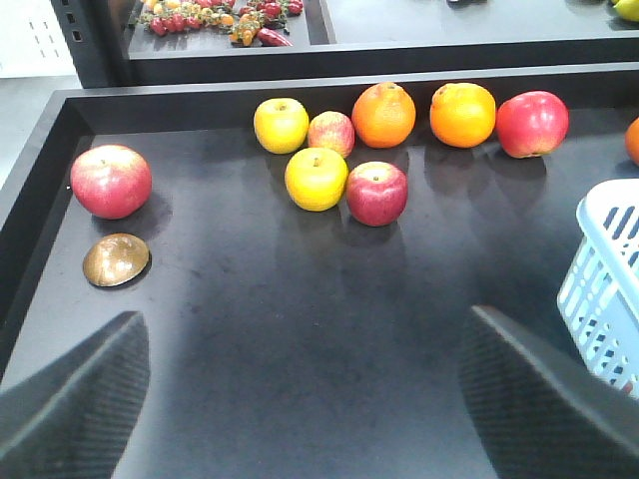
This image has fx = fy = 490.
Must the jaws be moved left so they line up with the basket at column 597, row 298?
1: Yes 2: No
2
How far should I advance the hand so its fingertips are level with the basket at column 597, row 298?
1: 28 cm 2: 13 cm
1
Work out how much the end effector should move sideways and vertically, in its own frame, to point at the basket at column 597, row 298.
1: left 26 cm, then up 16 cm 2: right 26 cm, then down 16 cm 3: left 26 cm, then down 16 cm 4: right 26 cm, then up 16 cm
2
